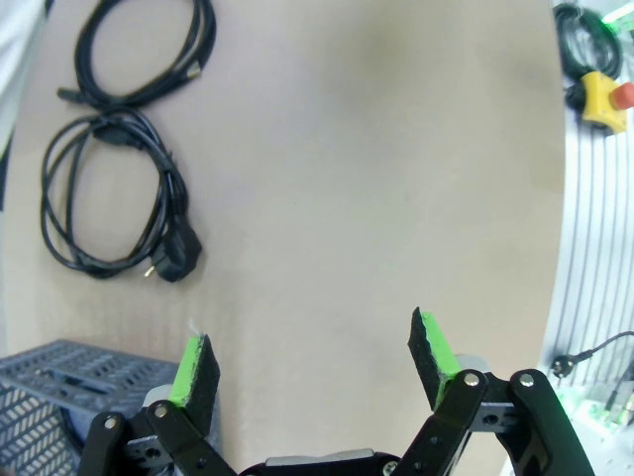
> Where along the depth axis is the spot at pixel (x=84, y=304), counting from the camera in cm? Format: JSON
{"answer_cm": 30.2}
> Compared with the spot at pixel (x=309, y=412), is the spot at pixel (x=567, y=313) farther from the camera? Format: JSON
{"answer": true}
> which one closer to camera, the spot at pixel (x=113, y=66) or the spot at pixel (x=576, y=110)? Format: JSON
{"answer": "spot at pixel (x=113, y=66)"}
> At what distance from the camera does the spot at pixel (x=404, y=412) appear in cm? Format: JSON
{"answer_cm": 30.2}
